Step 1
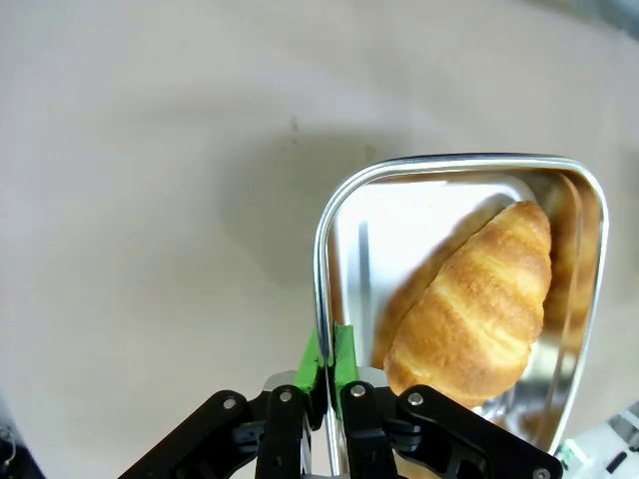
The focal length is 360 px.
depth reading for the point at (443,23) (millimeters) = 240
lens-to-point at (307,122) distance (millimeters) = 243
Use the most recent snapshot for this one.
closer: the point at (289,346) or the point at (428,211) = point at (428,211)
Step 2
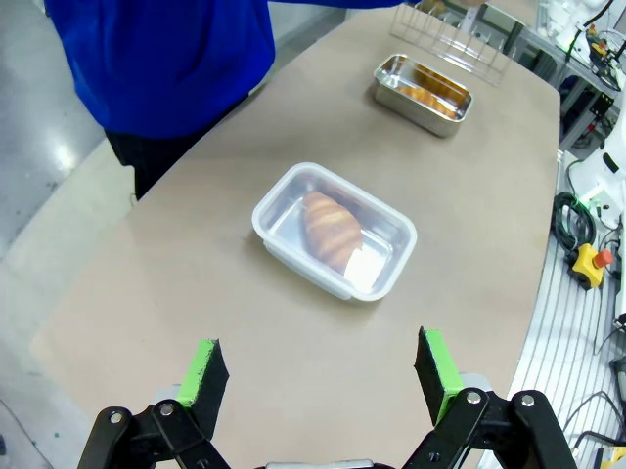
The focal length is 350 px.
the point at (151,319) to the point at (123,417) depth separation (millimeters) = 323
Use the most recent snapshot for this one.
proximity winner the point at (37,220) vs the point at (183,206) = point at (183,206)
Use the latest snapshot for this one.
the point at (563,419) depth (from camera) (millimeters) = 518
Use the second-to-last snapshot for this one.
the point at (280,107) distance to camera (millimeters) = 237
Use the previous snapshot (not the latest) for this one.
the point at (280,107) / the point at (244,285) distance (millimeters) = 131
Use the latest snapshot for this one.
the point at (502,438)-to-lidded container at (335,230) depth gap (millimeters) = 367
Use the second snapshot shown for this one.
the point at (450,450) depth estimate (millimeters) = 74
